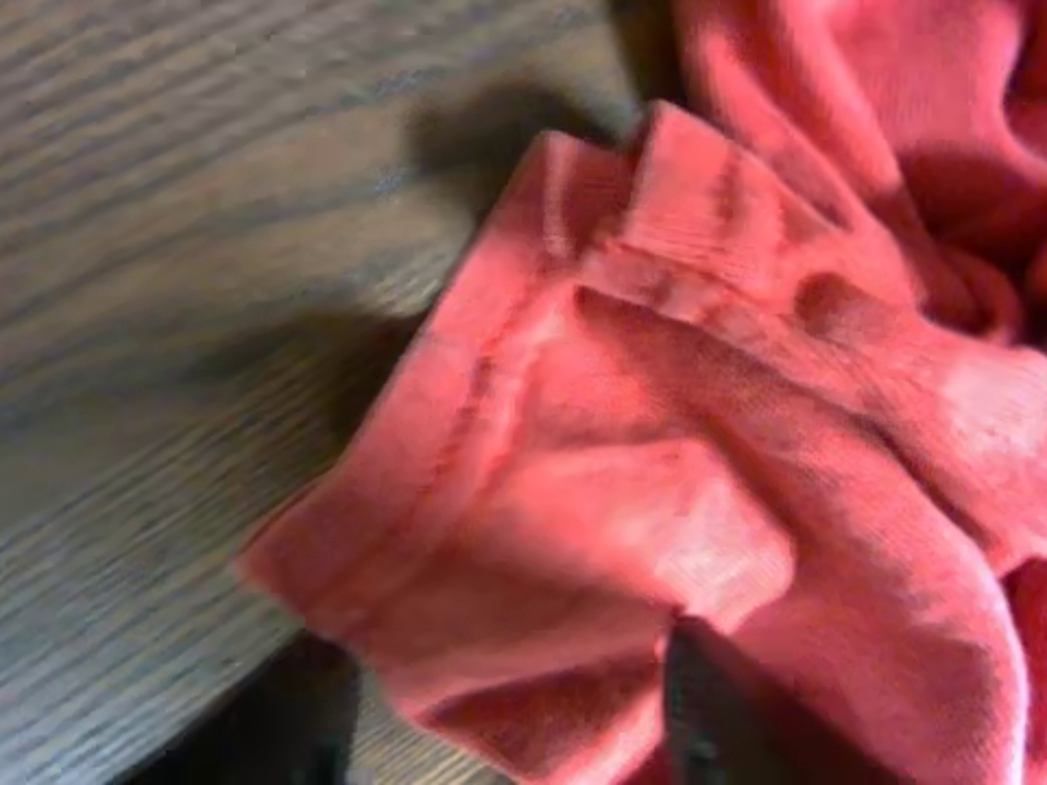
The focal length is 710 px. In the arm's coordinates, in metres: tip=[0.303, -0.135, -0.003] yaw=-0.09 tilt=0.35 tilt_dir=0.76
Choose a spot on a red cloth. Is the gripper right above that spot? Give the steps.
Red cloth: pixel (792, 406)
Going straight down, the gripper lands at: (506, 649)
Offset right in the image ≈ 0.035 m
Offset up in the image ≈ 0.033 m
Image right, in the arm's axes = (cos(yaw), sin(yaw)) = (cos(-0.09), sin(-0.09)) = (0.996, -0.090)
Image up, in the arm's axes = (-sin(yaw), cos(yaw)) = (0.090, 0.996)
Move = offset right · image right + offset up · image up = 0.035 · (0.996, -0.090) + 0.033 · (0.090, 0.996) = (0.038, 0.030) m
Goal = tip + move = (0.303, -0.135) + (0.038, 0.030) = (0.341, -0.105) m
Distance to move = √(0.038² + 0.030²) = 0.048 m
Lined up (within 0.02 m)? 0.048 ≥ 0.02, so no
